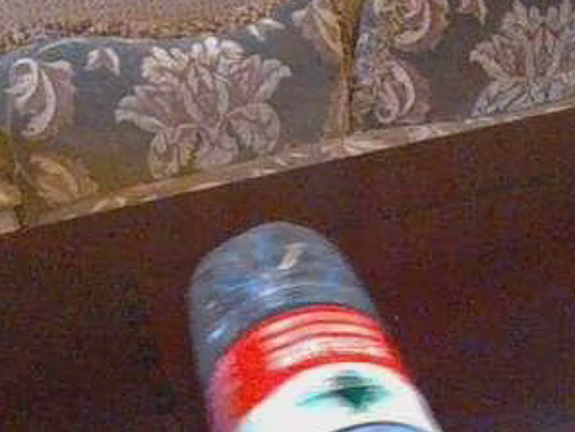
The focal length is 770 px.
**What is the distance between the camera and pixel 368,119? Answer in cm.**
approx. 146.9 cm

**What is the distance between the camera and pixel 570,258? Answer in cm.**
approx. 36.9 cm

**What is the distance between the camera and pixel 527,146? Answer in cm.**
approx. 46.8 cm

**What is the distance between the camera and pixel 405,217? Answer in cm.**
approx. 41.2 cm

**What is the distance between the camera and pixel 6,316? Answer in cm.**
approx. 36.6 cm

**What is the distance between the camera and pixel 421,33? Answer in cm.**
approx. 142.9 cm

